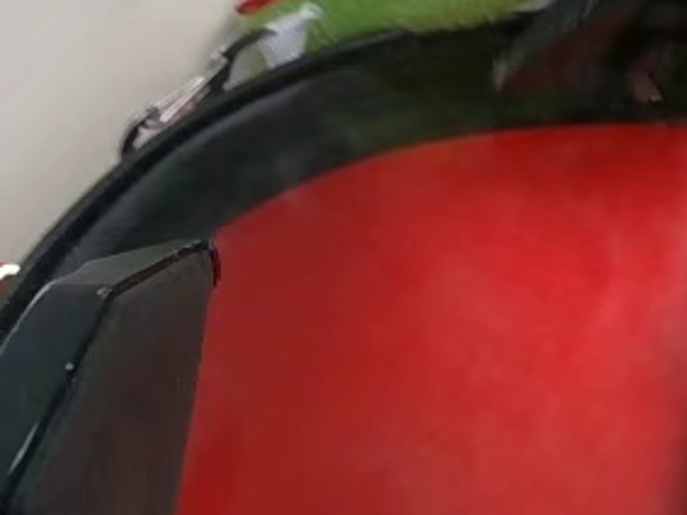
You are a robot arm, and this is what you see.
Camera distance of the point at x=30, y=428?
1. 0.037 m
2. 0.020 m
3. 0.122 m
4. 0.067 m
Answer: 4.
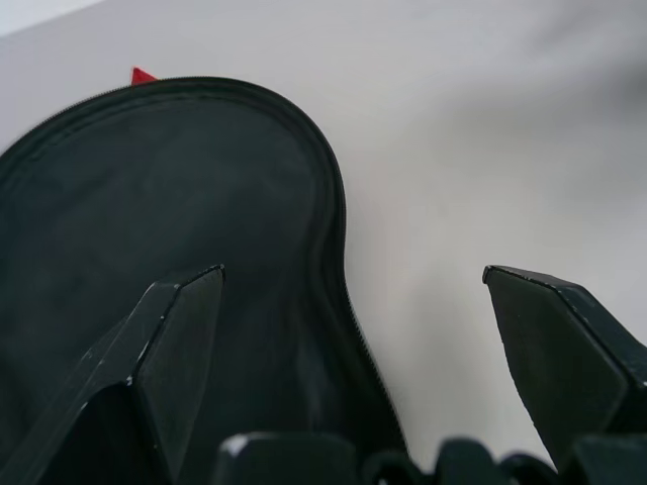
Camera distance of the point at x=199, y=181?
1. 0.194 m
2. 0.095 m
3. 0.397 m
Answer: 1.
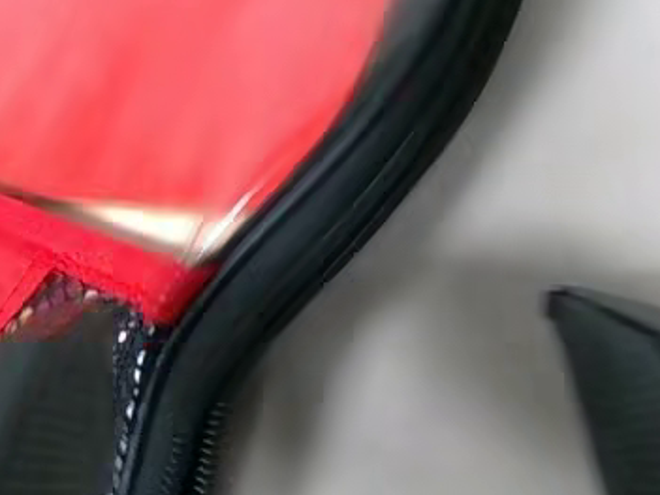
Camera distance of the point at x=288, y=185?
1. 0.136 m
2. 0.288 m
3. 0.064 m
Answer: 1.
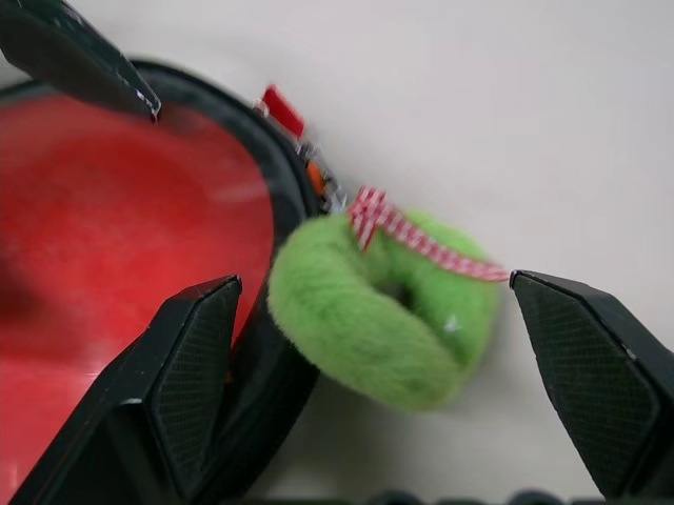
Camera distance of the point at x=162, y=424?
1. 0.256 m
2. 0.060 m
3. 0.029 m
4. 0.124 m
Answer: 2.
